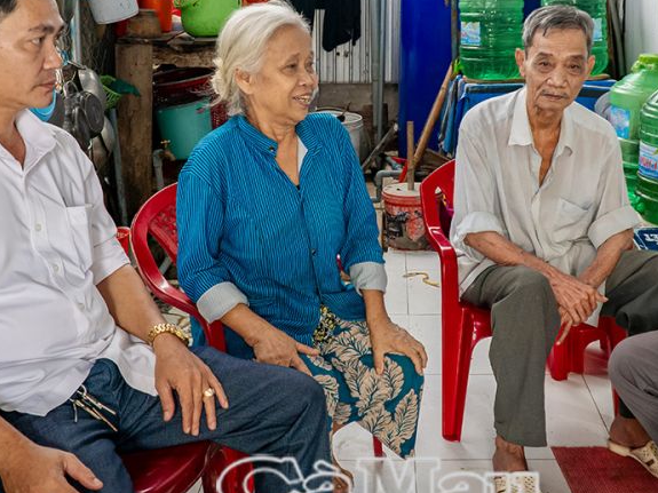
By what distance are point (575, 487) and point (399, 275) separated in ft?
6.37

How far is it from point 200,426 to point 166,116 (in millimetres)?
3307

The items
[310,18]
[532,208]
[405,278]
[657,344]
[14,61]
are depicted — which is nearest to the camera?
[14,61]

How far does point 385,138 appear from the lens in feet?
20.7

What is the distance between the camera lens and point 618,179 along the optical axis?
263 centimetres

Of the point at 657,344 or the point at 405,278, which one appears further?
the point at 405,278

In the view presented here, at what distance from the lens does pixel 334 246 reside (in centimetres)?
225

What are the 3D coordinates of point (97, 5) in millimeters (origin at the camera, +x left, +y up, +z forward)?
(1014, 1063, 3984)

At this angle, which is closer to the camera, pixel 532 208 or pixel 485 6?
pixel 532 208

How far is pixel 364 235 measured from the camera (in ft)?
7.57

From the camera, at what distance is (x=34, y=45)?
165cm

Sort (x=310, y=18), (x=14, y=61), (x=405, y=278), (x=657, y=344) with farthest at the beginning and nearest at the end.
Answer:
(x=310, y=18) > (x=405, y=278) > (x=657, y=344) > (x=14, y=61)

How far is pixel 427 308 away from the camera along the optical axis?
385cm

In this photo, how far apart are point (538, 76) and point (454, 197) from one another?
0.44 metres

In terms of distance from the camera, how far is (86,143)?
330cm

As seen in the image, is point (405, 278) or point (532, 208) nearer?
point (532, 208)

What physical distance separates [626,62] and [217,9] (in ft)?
7.30

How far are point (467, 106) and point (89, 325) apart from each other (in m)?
3.25

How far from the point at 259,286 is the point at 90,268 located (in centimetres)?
49

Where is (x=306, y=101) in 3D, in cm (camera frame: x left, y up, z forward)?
(6, 35, 218)

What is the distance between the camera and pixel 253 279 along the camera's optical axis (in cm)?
220

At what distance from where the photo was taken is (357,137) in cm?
585

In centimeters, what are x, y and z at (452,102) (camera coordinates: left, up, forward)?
(-68, 79, 488)
